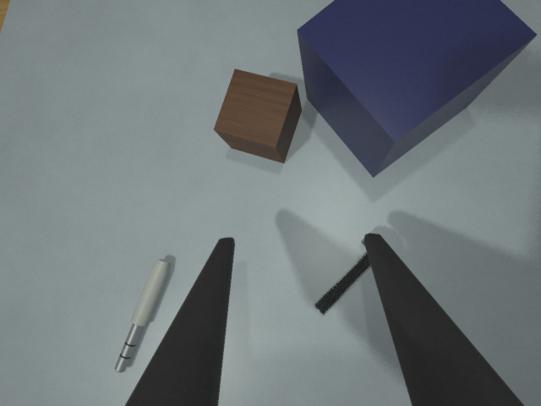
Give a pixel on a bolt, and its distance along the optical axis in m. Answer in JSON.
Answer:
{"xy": [342, 285], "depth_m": 0.184}

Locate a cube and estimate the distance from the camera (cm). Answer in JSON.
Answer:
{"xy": [259, 115], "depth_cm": 18.1}

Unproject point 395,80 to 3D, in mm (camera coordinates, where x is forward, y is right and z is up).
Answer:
(138, 49, 48)

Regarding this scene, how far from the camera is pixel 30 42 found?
0.834 feet

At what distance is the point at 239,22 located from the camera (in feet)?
0.749

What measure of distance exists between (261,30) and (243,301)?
0.170 meters

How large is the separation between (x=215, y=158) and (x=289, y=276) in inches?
3.35

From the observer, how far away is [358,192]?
0.202 meters

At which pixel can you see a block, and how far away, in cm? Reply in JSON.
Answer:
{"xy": [402, 68], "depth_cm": 13.8}

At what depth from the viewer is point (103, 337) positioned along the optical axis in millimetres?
216

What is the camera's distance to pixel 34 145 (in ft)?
0.794

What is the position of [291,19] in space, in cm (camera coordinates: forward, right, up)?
(22.3, 1.3, 11.7)

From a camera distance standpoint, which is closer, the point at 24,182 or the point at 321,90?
the point at 321,90

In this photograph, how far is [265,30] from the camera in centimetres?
22.5

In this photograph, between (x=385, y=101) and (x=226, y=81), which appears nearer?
(x=385, y=101)

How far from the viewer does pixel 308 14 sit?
0.221m

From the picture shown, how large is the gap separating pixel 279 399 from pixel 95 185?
17.4 centimetres

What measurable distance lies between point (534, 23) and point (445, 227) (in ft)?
0.416

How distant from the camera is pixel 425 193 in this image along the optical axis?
0.196m

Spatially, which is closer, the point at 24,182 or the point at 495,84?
the point at 495,84

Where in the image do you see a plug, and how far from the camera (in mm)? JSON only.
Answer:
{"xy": [143, 310], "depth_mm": 203}
